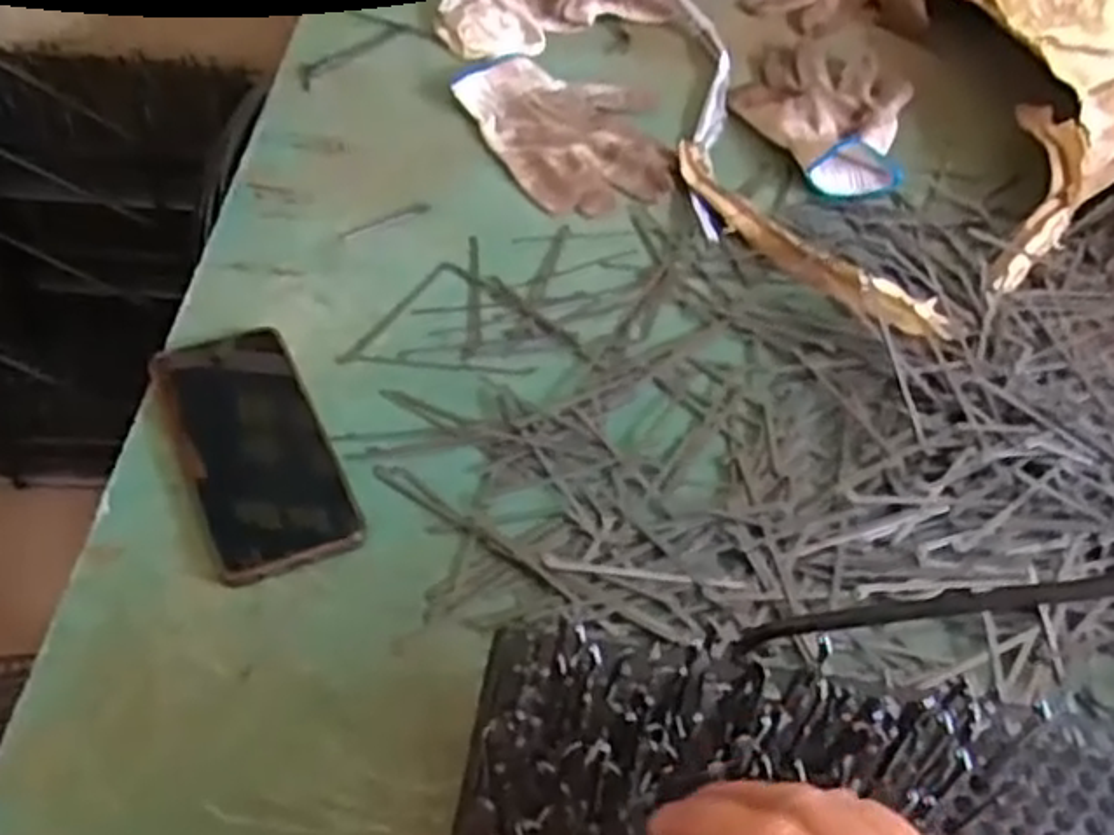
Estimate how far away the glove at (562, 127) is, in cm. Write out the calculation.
Edge pixels: (452, 95), (644, 96)
Actual size ~ 14.2 cm
Size in the image = sqrt((644 - 452)**2 + (96 - 95)**2) = 192 px
Focal length ~ 1090 px
Distance from the camera = focal length * actual size / size in the image = 1090 * 14.2 / 192 = 80.6 cm
